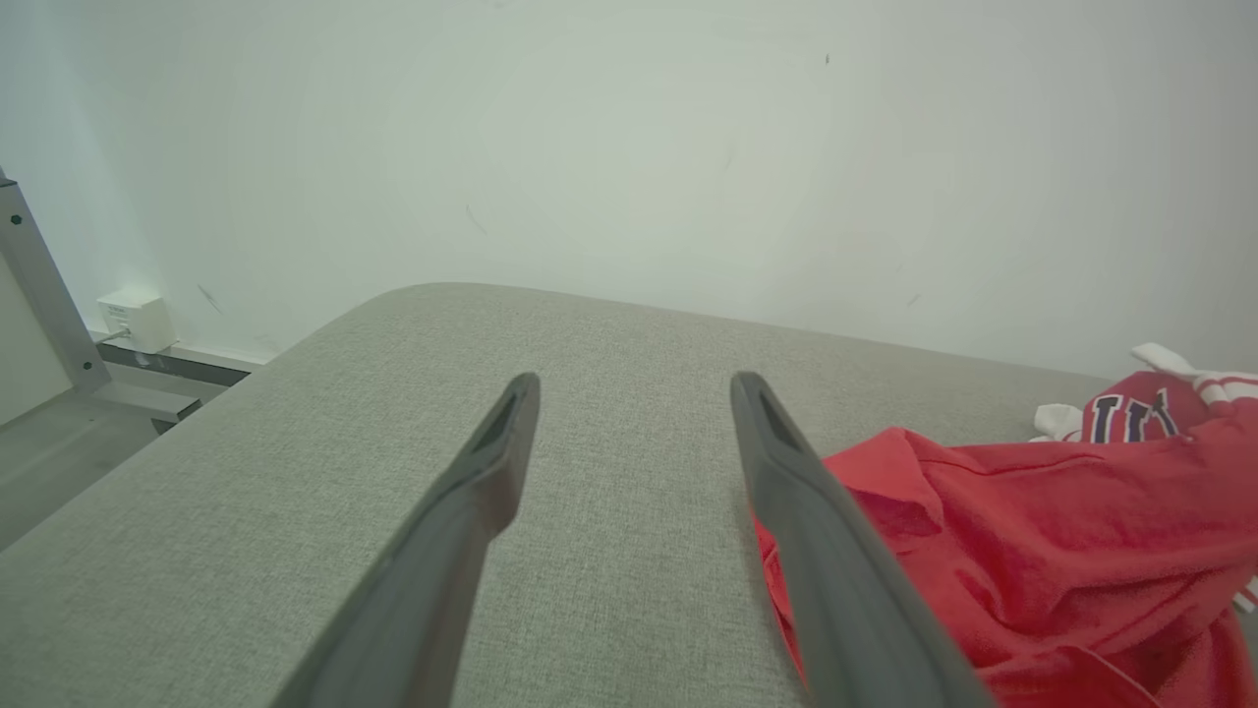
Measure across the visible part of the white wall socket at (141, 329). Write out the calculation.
Actual size ~ 10.9 cm
Edge pixels: (127, 288), (149, 353)
Size in pixels = sqrt((149 - 127)**2 + (353 - 288)**2) = 69 px
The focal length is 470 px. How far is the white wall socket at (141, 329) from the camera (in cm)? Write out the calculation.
Depth = focal length * actual size / size in pixels = 470 * 10.9 / 69 = 74.2 cm
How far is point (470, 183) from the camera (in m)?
0.590
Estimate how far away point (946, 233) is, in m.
0.550
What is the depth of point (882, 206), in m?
0.546
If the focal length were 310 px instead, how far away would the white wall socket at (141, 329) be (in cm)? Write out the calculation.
Depth = focal length * actual size / size in pixels = 310 * 10.9 / 69 = 49.0 cm
